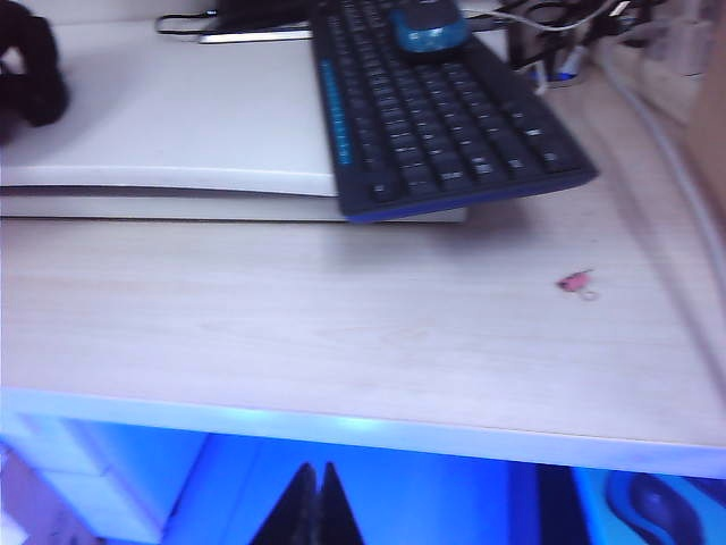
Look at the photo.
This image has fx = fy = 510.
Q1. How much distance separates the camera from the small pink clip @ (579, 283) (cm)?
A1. 31.8 centimetres.

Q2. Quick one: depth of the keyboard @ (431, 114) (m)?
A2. 0.346 metres.

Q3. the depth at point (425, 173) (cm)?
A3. 29.2 centimetres.

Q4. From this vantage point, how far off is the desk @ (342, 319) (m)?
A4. 0.315 metres.

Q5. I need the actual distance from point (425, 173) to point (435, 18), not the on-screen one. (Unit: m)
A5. 0.178 metres.

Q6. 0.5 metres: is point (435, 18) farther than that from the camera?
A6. No.

